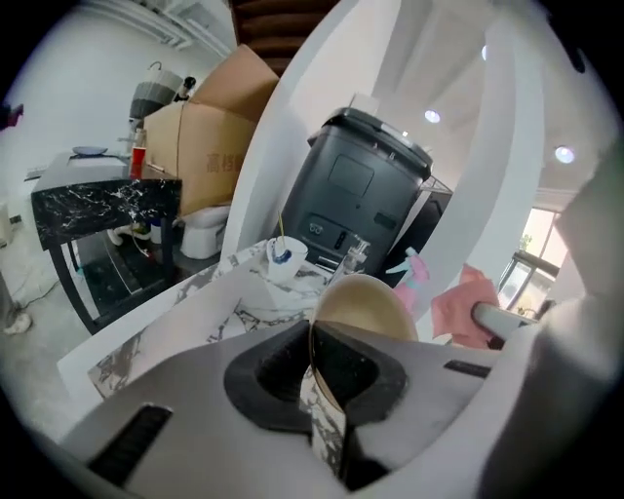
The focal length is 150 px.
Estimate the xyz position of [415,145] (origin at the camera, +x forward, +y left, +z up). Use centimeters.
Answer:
(41.0, -39.0, 38.7)

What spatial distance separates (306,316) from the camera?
32.8 centimetres

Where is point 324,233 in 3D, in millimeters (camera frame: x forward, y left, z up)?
(614, -57, 69)

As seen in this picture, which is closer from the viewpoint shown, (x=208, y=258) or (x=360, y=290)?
(x=360, y=290)

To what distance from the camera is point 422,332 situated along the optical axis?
1.284 ft

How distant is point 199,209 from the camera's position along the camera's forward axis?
1.962 feet

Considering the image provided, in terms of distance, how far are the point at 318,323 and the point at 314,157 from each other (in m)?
0.62

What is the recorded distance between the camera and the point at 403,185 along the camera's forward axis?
53.4 centimetres

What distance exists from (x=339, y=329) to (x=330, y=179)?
561mm

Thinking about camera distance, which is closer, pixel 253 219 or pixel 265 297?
pixel 265 297

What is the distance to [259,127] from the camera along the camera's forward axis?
1.661ft

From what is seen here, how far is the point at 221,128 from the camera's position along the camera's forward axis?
47.5 cm

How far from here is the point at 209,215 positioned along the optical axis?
0.74 meters

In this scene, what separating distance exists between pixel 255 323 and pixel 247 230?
50.2 centimetres

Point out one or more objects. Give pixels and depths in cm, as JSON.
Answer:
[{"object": "bowl", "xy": [366, 303], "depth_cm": 13.1}, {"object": "black bin", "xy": [361, 185], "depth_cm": 53.7}]

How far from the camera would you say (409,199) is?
22.27 inches

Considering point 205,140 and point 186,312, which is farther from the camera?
point 205,140

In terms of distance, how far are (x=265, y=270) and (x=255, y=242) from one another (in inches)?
22.23
